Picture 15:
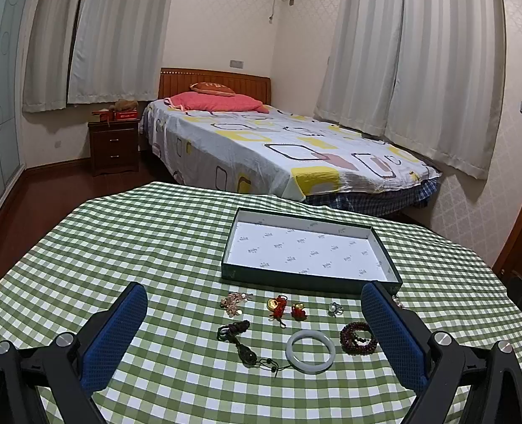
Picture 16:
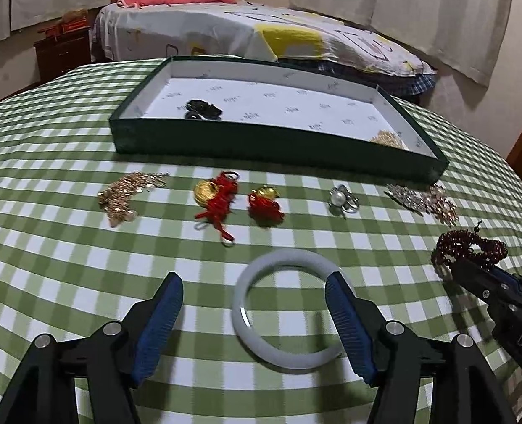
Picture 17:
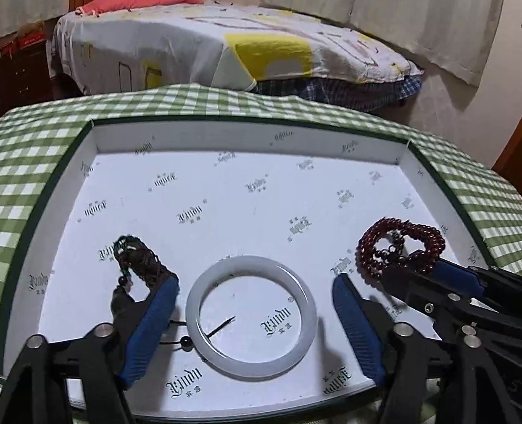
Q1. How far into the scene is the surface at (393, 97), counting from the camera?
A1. 109.2 cm

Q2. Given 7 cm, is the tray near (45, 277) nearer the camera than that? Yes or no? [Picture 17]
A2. no

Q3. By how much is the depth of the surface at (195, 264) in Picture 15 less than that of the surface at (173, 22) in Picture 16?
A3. 21.8 cm

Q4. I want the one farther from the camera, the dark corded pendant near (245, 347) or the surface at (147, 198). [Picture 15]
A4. the surface at (147, 198)

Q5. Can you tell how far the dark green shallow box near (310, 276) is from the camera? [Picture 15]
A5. 40.8 cm

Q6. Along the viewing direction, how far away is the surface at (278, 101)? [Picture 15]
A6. 291.4 cm

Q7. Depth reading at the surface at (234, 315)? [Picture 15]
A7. 35.9 cm

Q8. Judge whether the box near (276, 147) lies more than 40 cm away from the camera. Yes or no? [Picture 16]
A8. no

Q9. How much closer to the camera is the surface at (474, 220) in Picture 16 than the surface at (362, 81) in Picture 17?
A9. 49.4 cm

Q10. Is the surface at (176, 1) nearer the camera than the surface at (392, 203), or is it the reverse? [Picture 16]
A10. the surface at (392, 203)

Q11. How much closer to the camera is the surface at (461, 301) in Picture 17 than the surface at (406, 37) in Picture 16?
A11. 109.4 cm

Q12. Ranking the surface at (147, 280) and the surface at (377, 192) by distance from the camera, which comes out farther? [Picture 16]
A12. the surface at (377, 192)

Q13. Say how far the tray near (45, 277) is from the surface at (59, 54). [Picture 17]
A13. 208.6 cm

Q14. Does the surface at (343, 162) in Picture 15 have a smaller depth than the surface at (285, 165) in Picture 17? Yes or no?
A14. no

